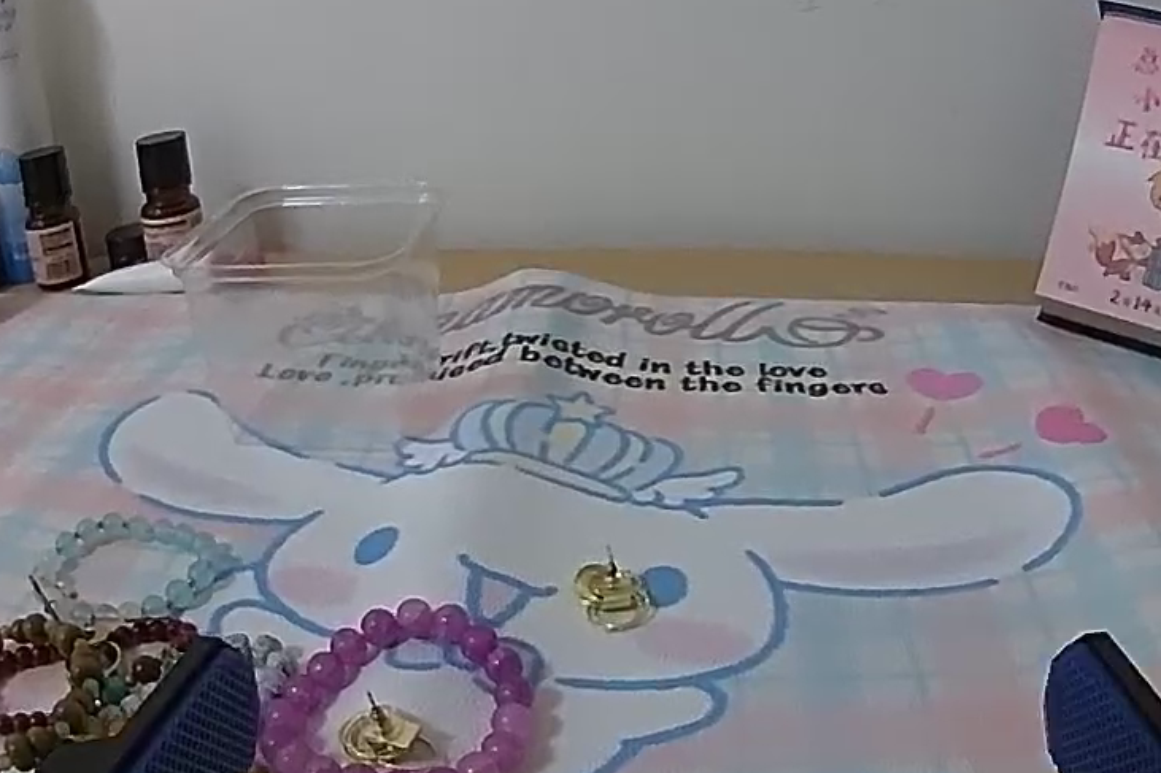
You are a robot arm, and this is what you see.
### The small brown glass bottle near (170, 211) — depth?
0.497m

